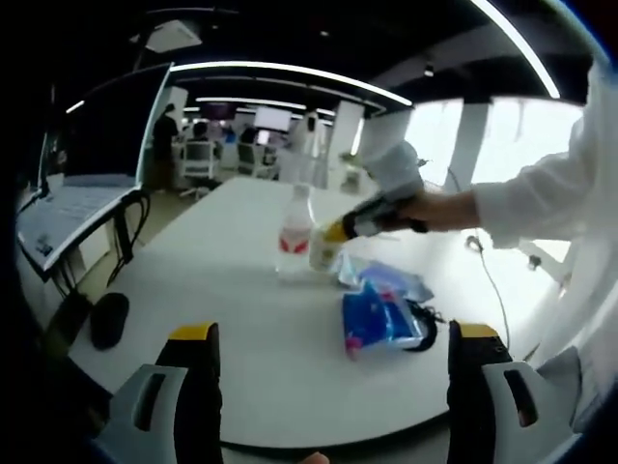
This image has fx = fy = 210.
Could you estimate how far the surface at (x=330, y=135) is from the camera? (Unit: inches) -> approx. 201.0in
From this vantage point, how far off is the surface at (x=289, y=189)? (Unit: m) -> approx. 1.023m
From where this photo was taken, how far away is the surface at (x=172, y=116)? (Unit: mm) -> approx. 2164mm
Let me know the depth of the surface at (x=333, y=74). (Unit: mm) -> approx. 3220mm
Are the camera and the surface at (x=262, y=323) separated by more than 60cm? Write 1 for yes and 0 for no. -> 0
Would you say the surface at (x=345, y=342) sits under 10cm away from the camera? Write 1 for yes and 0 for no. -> 0
